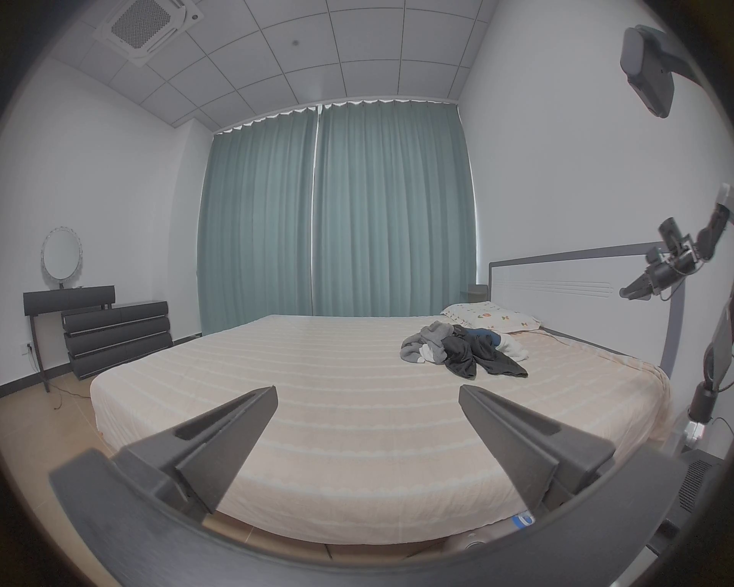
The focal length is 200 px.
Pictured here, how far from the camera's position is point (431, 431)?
350 millimetres

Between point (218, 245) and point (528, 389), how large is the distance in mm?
2898

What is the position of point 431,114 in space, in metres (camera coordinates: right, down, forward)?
(0.767, -2.097, 1.771)

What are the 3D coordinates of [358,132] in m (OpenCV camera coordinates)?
(-0.088, -1.803, 1.848)

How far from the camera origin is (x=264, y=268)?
6.612ft

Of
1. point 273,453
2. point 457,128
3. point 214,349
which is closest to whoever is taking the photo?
point 273,453

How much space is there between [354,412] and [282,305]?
1.821 meters

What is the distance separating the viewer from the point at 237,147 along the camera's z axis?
1948 millimetres

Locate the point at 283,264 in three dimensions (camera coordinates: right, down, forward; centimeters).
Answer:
(-87.6, -30.2, 199.8)

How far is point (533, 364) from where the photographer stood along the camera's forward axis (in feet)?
1.885

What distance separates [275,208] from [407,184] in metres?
1.438

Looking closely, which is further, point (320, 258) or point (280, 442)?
point (320, 258)

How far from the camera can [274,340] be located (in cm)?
96.4

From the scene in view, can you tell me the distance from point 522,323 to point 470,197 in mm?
1489

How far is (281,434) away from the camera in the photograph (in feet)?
1.101

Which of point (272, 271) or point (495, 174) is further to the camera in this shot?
point (272, 271)

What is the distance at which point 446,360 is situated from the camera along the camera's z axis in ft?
2.226

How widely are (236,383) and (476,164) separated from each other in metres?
2.489

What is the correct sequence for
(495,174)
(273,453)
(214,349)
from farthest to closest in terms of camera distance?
(495,174) → (214,349) → (273,453)

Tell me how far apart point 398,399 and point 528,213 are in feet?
4.582

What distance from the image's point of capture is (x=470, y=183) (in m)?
1.810

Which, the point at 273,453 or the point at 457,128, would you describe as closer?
the point at 273,453

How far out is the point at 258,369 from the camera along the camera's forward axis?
62.5 centimetres
